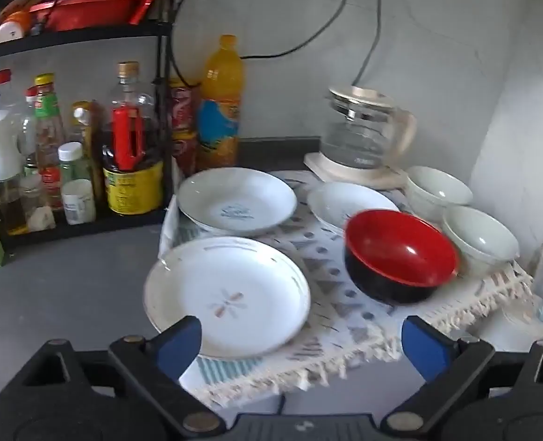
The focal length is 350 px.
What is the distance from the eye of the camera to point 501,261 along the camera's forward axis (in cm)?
48.1

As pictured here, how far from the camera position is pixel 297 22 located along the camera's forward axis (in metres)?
0.631

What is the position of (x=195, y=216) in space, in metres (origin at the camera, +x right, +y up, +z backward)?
(-0.122, 0.006, -0.552)

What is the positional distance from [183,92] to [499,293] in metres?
0.678

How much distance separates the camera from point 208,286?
1.466ft

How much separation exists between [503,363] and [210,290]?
1.304ft

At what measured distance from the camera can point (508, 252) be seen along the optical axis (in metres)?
0.516

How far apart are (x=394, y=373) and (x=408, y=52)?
75.6 cm

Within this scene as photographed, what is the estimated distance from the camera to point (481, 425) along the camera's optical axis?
0.162 feet

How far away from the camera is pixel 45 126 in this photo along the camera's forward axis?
16.96 inches

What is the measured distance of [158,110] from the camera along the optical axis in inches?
19.21

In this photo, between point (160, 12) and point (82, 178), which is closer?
point (160, 12)

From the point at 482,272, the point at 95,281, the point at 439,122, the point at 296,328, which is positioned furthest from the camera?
the point at 439,122

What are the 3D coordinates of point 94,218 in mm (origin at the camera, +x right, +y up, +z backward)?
(-285, 6, -511)

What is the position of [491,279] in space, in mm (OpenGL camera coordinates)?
(402, -105, -543)

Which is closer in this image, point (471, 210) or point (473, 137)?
point (471, 210)

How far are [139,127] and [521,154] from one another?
1183mm

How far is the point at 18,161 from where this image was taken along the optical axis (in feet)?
1.397

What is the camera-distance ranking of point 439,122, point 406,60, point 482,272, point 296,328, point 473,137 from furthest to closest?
point 473,137, point 439,122, point 406,60, point 482,272, point 296,328

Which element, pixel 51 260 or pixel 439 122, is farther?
pixel 439 122

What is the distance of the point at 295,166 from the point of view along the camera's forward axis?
747mm

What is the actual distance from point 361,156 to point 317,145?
0.526 feet

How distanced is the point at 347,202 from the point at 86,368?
2.027ft
